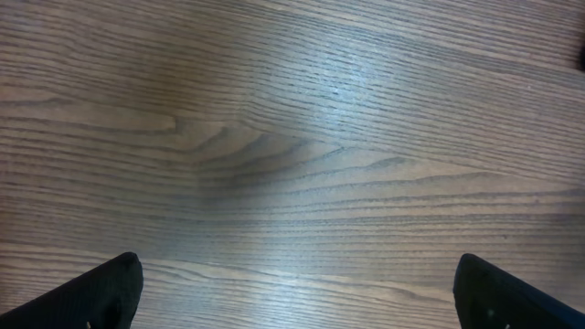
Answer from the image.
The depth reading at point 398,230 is 27 cm.
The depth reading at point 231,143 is 23 cm.
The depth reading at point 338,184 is 25 cm.
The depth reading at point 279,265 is 27 cm.
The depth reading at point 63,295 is 6 cm.
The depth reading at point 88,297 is 7 cm.
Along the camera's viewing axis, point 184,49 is 21 cm out.
